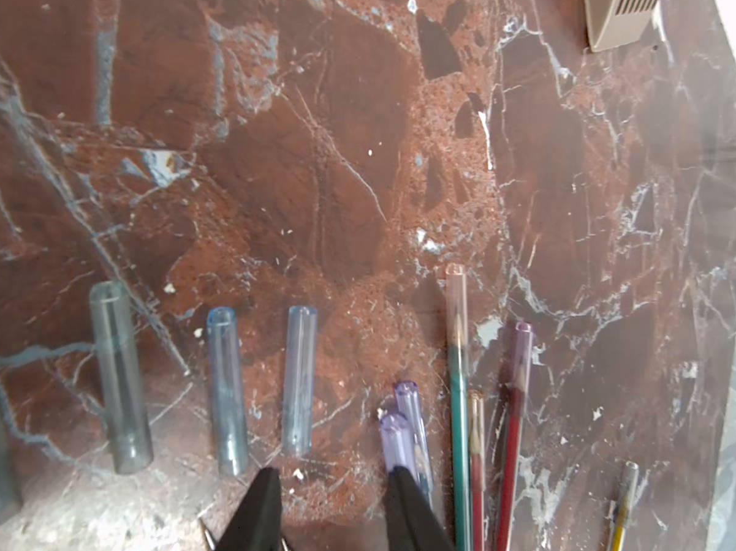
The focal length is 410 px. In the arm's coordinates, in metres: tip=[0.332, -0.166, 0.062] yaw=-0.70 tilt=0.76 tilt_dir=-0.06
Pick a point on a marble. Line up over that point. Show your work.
Marble: at (260, 101)
Going straight down, the gripper lands at: (250, 421)
Error right in the picture ≈ 0.007 m
Error up in the picture ≈ 0.096 m
Picture right, in the arm's axes = (cos(yaw), sin(yaw)) = (cos(-0.70), sin(-0.70)) = (0.765, -0.644)
Picture up, in the arm's axes = (-sin(yaw), cos(yaw)) = (0.644, 0.765)
Move = error right * picture right + error up * picture up = 0.007 * (0.765, -0.644) + 0.096 * (0.644, 0.765) = (0.067, 0.069) m
New position = tip + move = (0.332, -0.166) + (0.067, 0.069) = (0.399, -0.097) m
Length of the move = sqrt(0.067^2 + 0.069^2) = 0.096 m
Lined up to begin with (within 0.02 m)? 0.096 >= 0.02, so no
